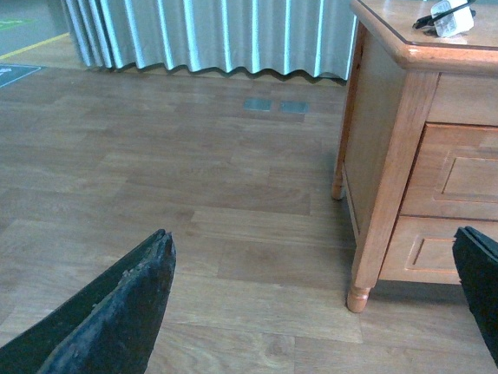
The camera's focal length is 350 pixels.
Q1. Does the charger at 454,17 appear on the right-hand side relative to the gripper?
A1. yes

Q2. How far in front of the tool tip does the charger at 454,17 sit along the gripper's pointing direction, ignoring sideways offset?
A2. approximately 13.3in

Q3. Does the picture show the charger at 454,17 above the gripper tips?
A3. yes

